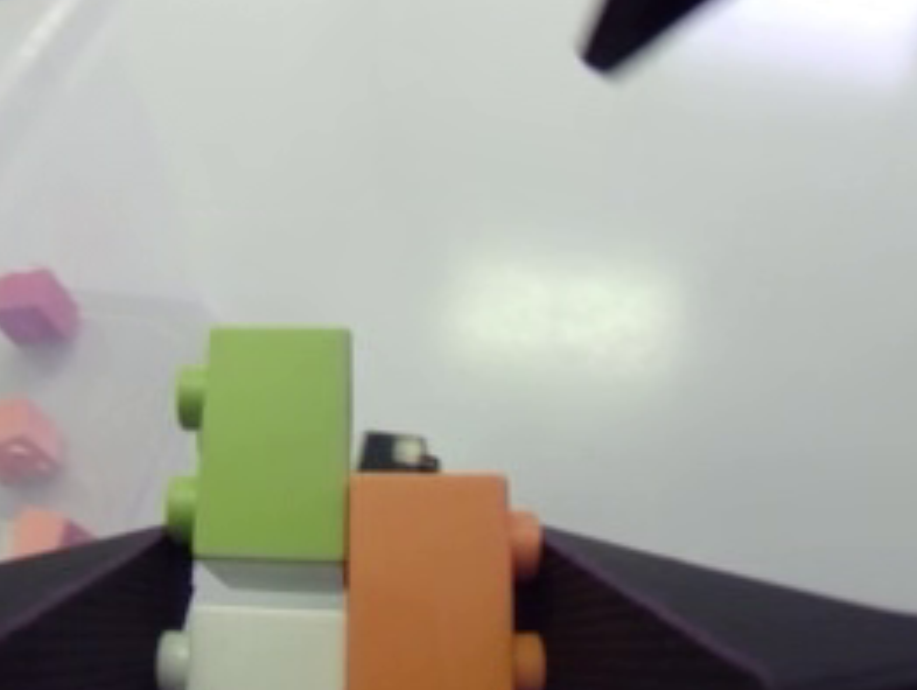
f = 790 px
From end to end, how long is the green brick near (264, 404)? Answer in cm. around 2.8 cm
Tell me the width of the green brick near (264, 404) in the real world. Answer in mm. around 18 mm
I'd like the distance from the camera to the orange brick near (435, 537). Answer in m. around 0.090 m
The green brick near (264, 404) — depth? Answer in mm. around 98 mm
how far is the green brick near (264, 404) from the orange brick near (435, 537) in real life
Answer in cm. around 2.7 cm
